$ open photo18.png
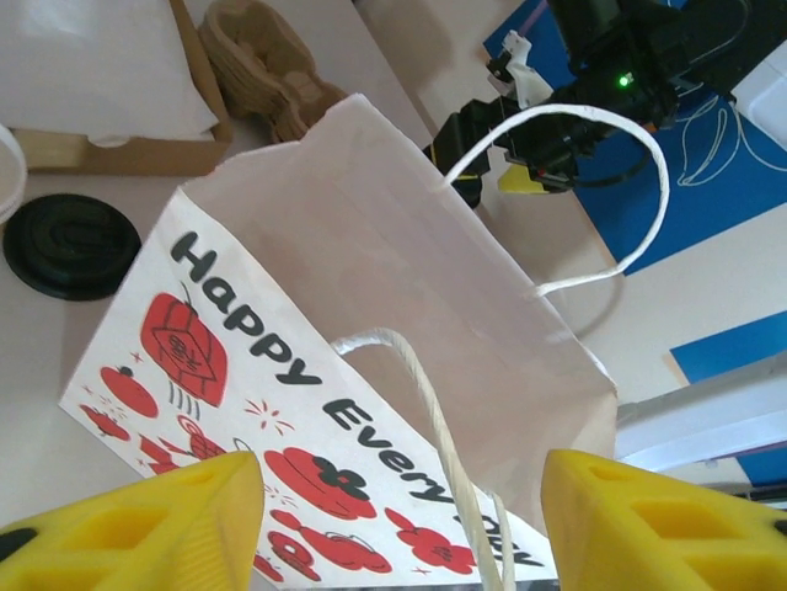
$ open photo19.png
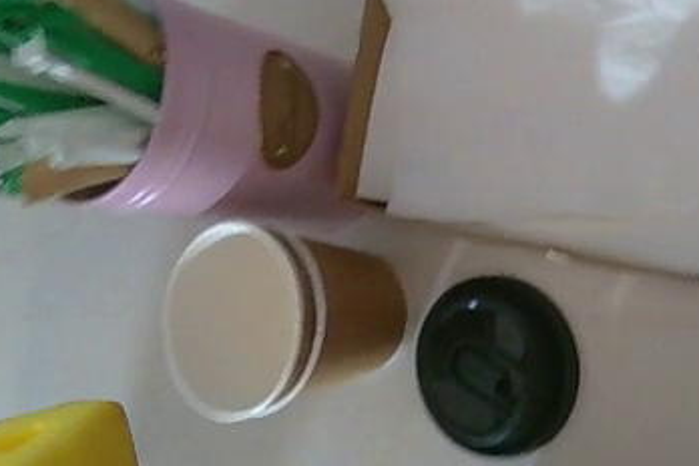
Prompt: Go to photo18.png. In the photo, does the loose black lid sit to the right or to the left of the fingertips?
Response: left

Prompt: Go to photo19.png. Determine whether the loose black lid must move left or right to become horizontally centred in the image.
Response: left

